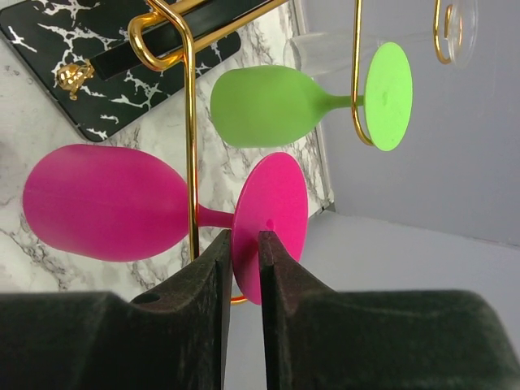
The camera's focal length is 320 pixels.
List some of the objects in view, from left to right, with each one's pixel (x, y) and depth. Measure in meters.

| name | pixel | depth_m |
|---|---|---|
| black marble tray | [47, 36] | 0.305 |
| green wine glass | [269, 106] | 0.277 |

